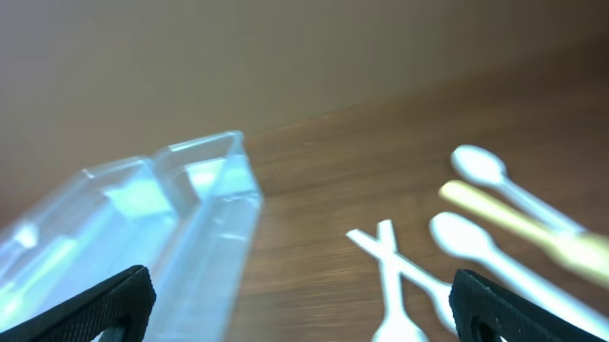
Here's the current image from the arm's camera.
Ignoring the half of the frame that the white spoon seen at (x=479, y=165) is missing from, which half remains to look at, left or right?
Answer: right
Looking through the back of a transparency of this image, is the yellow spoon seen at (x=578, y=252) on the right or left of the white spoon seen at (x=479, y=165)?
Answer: left
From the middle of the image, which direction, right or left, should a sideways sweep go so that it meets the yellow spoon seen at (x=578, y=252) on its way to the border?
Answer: right
